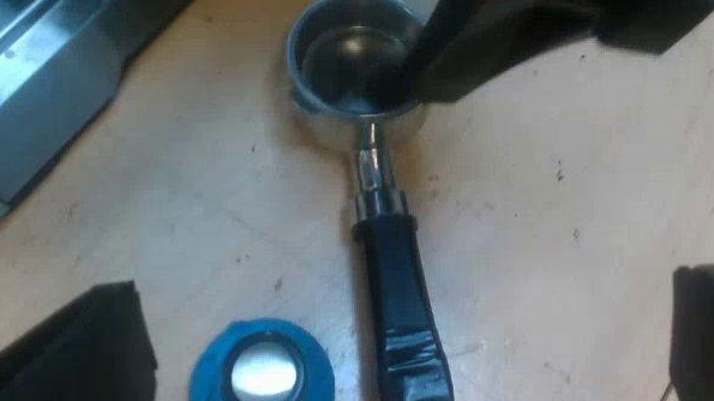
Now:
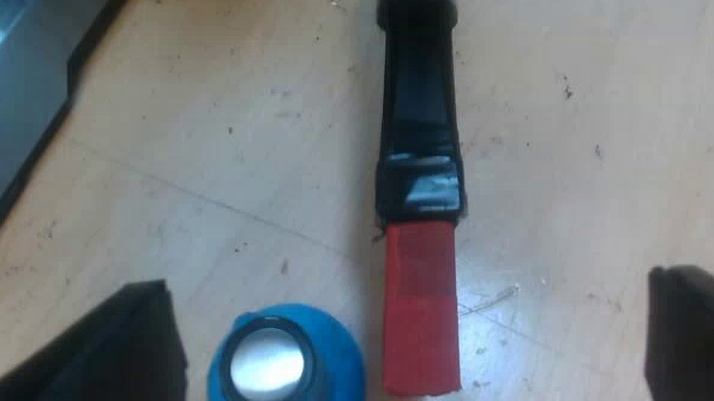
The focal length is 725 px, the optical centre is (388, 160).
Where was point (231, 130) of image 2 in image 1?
[253, 149]
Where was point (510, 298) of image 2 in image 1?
[474, 352]
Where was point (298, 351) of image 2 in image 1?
[292, 365]
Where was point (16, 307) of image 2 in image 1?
[27, 274]
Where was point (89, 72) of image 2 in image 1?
[135, 71]
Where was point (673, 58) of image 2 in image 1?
[657, 164]
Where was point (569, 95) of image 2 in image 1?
[560, 178]
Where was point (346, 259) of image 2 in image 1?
[335, 288]
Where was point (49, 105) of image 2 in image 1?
[97, 96]
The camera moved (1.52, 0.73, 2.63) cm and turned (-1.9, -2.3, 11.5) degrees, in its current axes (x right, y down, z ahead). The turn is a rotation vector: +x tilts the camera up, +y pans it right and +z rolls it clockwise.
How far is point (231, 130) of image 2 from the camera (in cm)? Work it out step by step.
In image 1: (253, 149)
Lens distortion: small
With the camera's turn undone = (253, 149) rotated by (1.9, 2.3, -11.5) degrees = (281, 149)
Shift in x = 281 - 231 = 50 px
Pixels from centre = 281 - 388 = -107 px
Depth = (focal length * move right - pixels from centre * move ahead) / shift = (725 * 1.52 - (-107) * 2.63) / 50 = (1102 - (-281.41)) / 50 = 1383.41 / 50 = 27.7 cm
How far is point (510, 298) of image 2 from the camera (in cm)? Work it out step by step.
In image 1: (474, 352)
Lens distortion: small
With the camera's turn undone = (474, 352) rotated by (1.9, 2.3, -11.5) degrees = (537, 304)
Shift in x = 537 - 510 = 27 px
Pixels from centre = 537 - 388 = 149 px
Depth = (focal length * move right - pixels from centre * move ahead) / shift = (725 * 1.52 - 149 * 2.63) / 27 = (1102 - 391.87) / 27 = 710.13 / 27 = 26.3 cm
